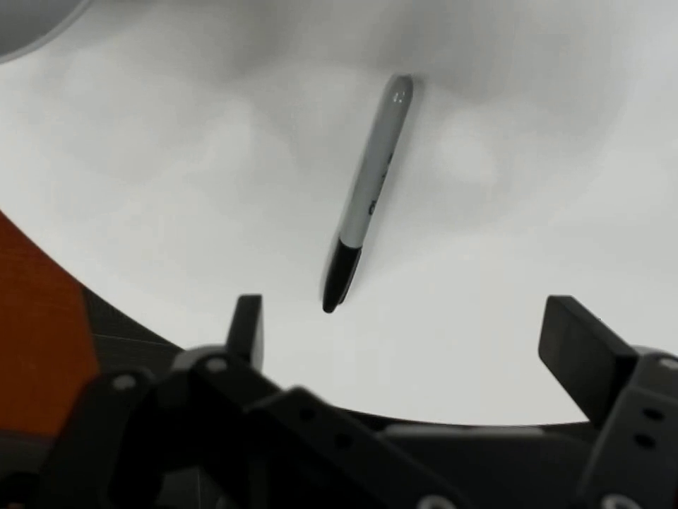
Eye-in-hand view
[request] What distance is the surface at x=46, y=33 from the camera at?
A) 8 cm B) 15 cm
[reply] B
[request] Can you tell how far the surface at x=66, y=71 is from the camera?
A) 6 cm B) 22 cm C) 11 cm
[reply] B
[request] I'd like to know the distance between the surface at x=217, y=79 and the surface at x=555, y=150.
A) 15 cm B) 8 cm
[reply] A
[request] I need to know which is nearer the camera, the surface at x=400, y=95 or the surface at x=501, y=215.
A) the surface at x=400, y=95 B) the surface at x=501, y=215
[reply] A
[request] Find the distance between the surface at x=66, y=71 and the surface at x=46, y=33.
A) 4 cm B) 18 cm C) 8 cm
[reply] C
